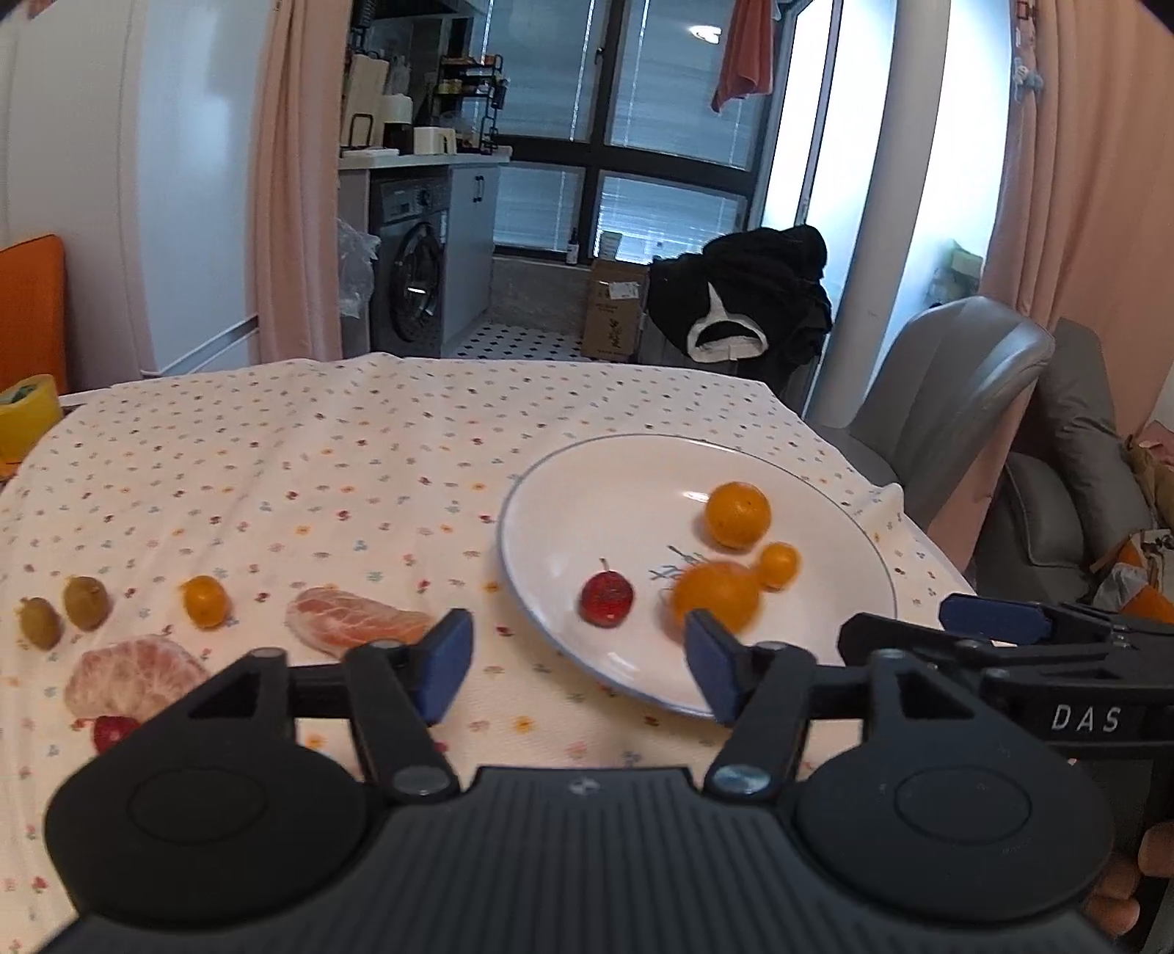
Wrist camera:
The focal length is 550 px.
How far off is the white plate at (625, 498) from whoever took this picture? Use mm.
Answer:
319 millimeters
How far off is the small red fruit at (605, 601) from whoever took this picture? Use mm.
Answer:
246 millimeters
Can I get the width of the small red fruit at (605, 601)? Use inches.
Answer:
1.0 inches
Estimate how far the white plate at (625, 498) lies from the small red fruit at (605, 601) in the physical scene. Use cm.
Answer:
8.8 centimeters
